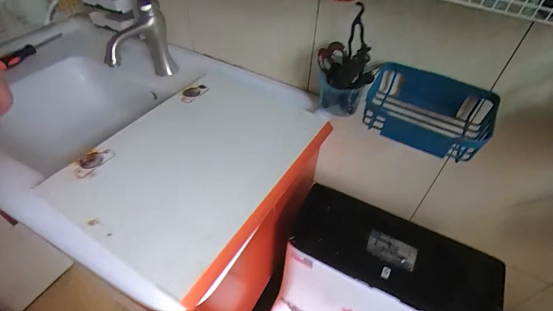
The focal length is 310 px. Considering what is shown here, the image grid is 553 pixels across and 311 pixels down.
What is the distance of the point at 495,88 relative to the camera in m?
0.456

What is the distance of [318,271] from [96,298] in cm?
88.9

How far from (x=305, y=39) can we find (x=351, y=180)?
1.031ft

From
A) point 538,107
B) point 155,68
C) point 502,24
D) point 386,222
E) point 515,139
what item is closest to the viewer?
point 502,24

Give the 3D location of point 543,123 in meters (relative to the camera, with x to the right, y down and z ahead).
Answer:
(0.390, -0.047, 0.455)

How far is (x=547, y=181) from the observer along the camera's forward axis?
0.514 m

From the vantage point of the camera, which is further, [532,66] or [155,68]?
[155,68]

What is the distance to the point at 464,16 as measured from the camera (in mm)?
375

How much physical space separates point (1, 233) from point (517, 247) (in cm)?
142.9

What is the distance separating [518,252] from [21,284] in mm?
1451

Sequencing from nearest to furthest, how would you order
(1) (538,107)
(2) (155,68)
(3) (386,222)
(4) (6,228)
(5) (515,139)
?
(1) (538,107) → (5) (515,139) → (3) (386,222) → (2) (155,68) → (4) (6,228)

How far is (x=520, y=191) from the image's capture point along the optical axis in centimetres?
55.3

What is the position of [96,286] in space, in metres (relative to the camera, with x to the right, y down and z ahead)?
(-0.651, 0.475, 1.129)

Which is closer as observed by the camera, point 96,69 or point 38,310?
point 96,69

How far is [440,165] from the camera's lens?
0.592m

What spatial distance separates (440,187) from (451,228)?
0.372 feet

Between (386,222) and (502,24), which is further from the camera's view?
(386,222)

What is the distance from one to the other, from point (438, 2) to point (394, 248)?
0.385 meters

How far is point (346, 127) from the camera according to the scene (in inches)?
22.64

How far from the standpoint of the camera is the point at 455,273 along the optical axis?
593 mm

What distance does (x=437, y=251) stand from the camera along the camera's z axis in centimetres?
59.3

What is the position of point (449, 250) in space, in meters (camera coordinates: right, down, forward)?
(0.325, 0.178, 0.587)

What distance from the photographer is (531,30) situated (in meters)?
0.391
